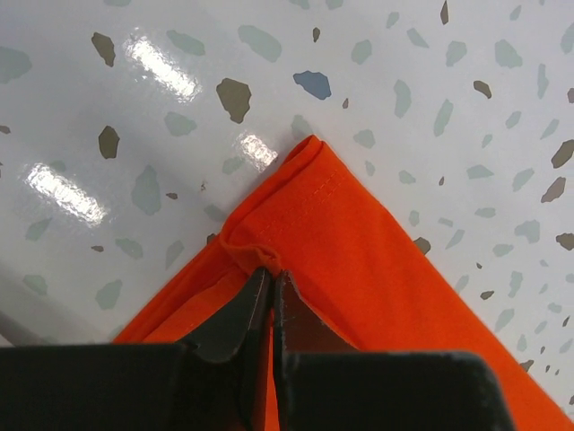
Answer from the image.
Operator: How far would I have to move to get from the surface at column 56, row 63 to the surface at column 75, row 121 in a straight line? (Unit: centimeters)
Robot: 2.3cm
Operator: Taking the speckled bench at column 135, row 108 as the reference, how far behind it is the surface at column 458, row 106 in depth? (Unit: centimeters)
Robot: 3.8cm
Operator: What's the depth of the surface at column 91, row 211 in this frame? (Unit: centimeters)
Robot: 15.7cm
